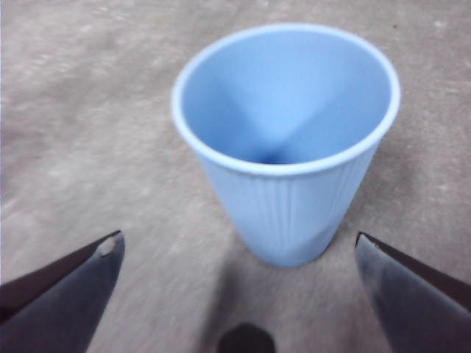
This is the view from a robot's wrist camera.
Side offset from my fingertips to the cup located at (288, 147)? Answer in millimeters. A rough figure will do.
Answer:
Right: 27 millimeters.
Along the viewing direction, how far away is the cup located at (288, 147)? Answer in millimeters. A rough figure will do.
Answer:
Approximately 187 millimeters.
